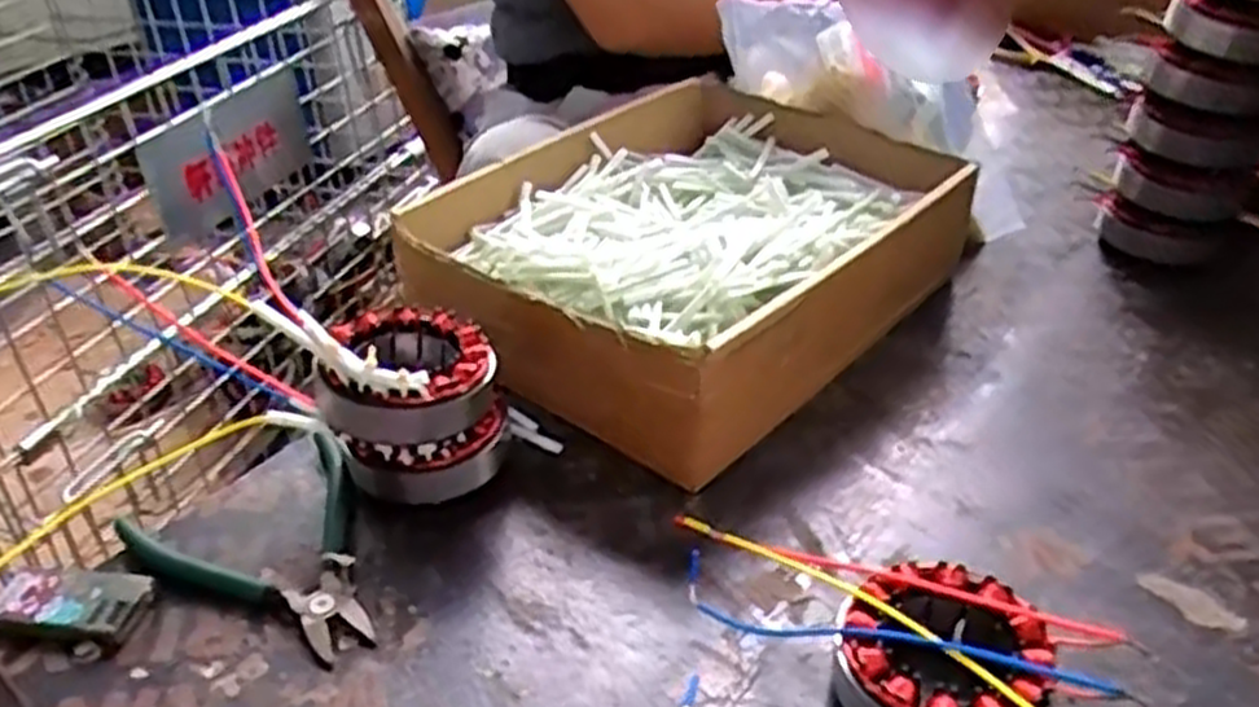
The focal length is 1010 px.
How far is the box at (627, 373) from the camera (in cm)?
65.8
